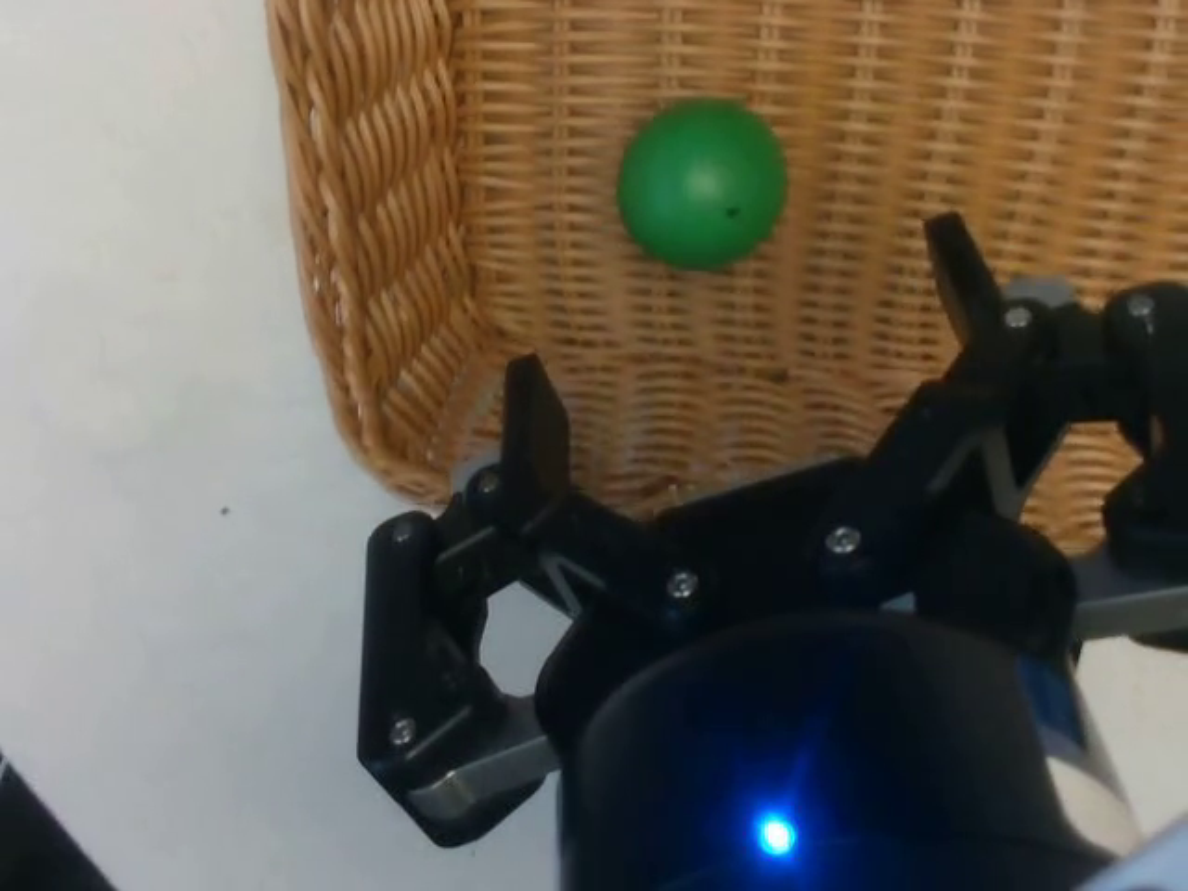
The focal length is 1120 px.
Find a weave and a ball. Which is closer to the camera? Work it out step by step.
Weave: at (370, 281), depth ≈ 30.5 cm
Ball: at (702, 180), depth ≈ 27.6 cm
Comparison: 27.6 < 30.5
Closer to the camera: ball
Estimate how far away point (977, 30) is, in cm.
28.9
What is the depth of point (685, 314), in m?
0.34
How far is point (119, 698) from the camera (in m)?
0.47
